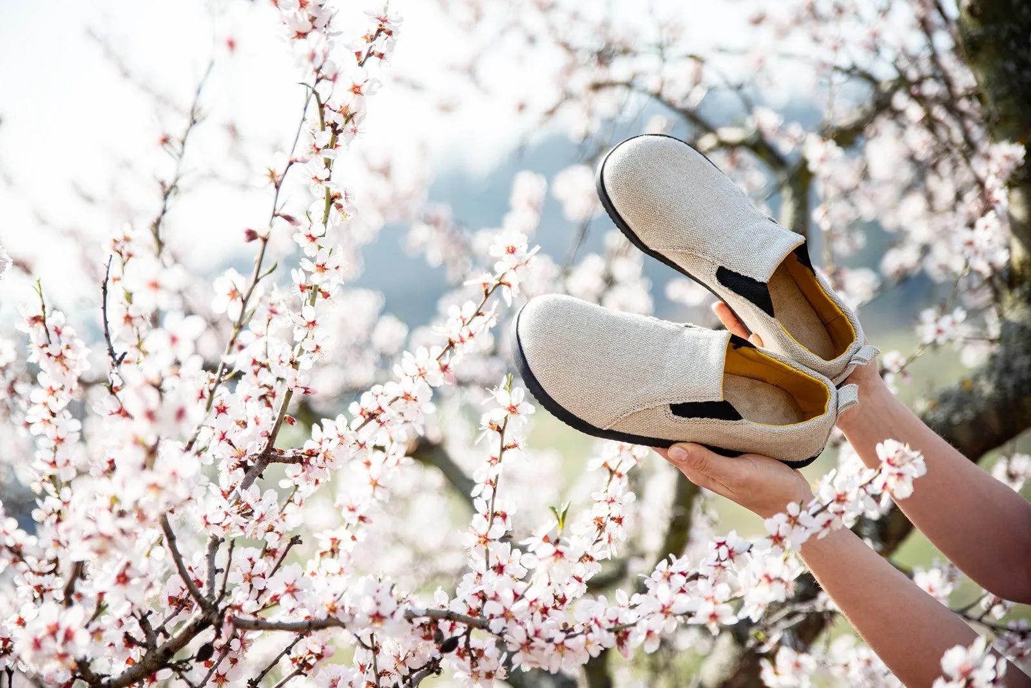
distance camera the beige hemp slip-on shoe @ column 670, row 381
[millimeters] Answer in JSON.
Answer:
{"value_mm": 551}
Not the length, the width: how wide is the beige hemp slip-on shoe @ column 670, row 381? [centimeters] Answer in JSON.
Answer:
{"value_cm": 9.5}
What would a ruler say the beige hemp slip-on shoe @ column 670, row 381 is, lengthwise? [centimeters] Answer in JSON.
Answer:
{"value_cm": 25.0}
